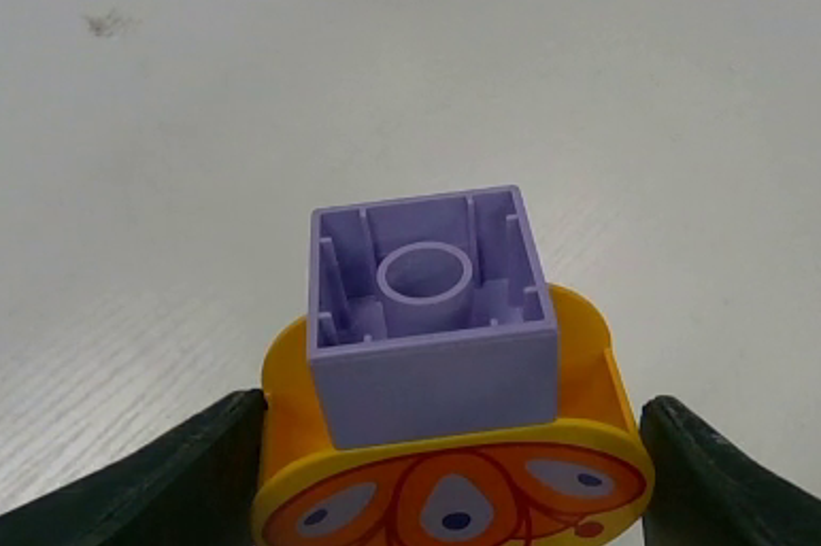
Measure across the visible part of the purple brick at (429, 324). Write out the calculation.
Actual size ≈ 3.5 cm
Opposite edges: (414, 198), (443, 434)
Apparent size = sqrt((443 - 414)^2 + (434 - 198)^2) = 238 px
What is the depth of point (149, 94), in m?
0.373
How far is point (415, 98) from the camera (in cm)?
39.3
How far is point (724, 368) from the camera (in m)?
0.379
